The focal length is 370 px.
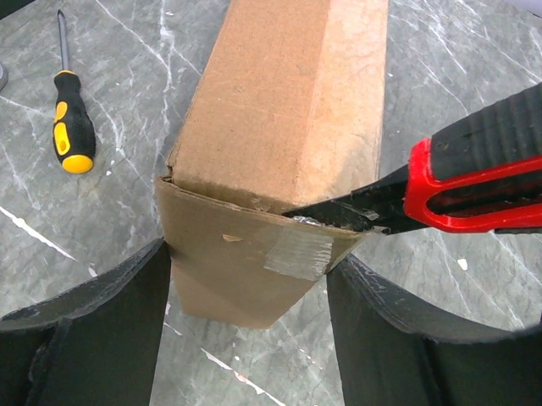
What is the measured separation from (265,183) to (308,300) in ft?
0.628

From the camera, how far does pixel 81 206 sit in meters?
0.279

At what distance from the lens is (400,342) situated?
6.9cm

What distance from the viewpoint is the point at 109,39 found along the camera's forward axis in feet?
1.195

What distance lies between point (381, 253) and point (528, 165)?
0.811ft

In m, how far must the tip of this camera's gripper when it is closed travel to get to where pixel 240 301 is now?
0.051

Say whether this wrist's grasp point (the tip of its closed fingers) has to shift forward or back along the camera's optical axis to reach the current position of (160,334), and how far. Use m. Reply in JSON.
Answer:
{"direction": "back", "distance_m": 0.023}

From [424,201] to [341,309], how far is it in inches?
2.14

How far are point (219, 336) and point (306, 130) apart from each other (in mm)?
187

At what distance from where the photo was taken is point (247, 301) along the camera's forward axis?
185 mm

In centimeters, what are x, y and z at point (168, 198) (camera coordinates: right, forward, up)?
(-2.9, 10.5, 0.1)

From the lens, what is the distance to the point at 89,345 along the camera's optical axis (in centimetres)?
7.5

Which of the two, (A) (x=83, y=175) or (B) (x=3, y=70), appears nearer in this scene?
(A) (x=83, y=175)

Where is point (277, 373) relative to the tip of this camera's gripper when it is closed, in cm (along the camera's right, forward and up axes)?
(1.2, 9.9, -9.8)

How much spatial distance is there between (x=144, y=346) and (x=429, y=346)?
3.32 inches

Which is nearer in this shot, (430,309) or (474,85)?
(430,309)

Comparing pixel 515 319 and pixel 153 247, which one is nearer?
pixel 153 247

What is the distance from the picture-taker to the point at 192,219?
0.112m

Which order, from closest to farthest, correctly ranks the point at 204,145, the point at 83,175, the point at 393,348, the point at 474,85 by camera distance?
the point at 393,348 < the point at 204,145 < the point at 83,175 < the point at 474,85

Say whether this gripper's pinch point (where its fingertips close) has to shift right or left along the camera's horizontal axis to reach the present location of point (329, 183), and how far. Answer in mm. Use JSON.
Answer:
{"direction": "right", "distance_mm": 25}

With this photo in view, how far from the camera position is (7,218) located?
26.6cm

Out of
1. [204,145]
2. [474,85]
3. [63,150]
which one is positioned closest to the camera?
[204,145]

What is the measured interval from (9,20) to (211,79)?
36.4 centimetres

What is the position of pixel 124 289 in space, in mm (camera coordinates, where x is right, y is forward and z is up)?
(-38, 93, -22)

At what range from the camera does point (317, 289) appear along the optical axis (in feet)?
0.916

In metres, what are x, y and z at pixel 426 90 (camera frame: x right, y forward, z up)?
(0.171, 0.402, 0.123)

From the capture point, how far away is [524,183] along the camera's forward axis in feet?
0.227
